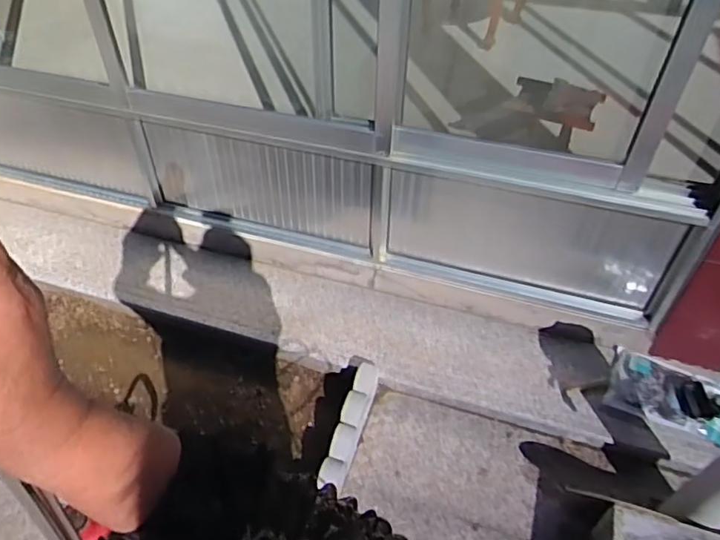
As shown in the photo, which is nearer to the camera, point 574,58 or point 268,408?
point 268,408

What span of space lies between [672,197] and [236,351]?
1.184 metres

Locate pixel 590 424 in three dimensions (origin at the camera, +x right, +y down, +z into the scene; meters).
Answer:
(0.581, 0.391, 1.505)

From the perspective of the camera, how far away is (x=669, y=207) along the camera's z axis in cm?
132.0

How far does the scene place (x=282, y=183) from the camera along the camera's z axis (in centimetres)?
169.1

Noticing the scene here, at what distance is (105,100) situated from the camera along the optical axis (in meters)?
1.663

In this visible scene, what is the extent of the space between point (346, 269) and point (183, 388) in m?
0.598

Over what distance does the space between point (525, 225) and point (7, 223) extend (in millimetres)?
1742

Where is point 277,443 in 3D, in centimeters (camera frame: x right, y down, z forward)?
(-22.4, 47.1, 156.2)

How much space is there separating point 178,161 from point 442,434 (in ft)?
3.633

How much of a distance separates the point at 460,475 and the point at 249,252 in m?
0.929

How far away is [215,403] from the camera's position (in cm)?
159.8

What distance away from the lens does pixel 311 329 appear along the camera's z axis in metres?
1.698

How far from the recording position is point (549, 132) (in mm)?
2063

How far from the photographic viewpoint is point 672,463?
1.454 m

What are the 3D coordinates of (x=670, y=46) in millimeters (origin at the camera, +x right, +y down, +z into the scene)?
(608, -439, 1176)

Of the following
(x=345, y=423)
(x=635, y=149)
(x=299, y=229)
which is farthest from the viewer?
(x=299, y=229)

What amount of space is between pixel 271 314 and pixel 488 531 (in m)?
0.827

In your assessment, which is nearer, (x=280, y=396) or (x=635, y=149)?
(x=635, y=149)

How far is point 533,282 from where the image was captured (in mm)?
1624

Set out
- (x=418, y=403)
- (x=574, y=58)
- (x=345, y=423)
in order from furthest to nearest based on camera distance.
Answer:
(x=574, y=58) → (x=418, y=403) → (x=345, y=423)

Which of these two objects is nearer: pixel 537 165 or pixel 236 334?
pixel 537 165

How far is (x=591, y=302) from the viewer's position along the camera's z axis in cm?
160.7
